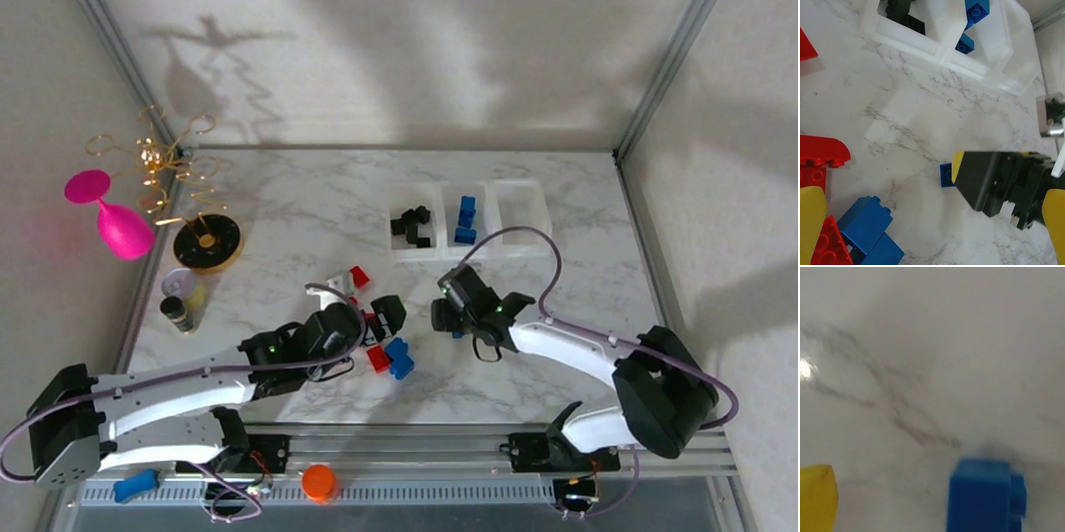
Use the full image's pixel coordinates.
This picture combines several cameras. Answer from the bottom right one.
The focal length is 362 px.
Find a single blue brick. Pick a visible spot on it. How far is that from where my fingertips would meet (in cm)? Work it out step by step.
Where the fingertips would meet: pixel (961, 486), depth ~ 9.3 cm
Single blue brick: pixel (984, 509), depth ~ 11.0 cm
Forward = object depth - fingertip depth = 11.0 - 9.3 = 1.7 cm
Right of the fingertips ~ 0.7 cm
Down from the fingertips ~ 1.4 cm
Distance = sqrt(forward**2 + right**2 + down**2) = sqrt(1.7**2 + 0.7**2 + 1.4**2) = 2.3 cm
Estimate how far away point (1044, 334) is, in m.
0.144
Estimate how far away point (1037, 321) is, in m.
0.145
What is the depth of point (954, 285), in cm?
15.1
